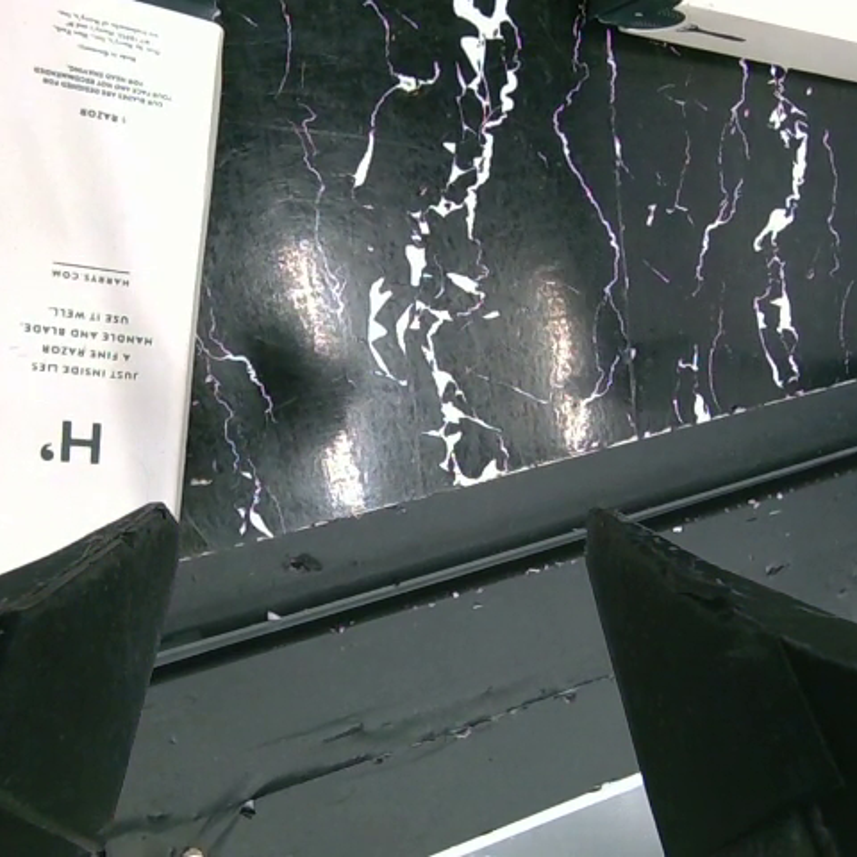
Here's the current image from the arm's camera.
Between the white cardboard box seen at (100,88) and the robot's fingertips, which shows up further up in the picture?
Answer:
the white cardboard box seen at (100,88)
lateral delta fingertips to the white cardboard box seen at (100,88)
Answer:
0.076 m left
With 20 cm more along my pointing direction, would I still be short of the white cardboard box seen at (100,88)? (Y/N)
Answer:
N
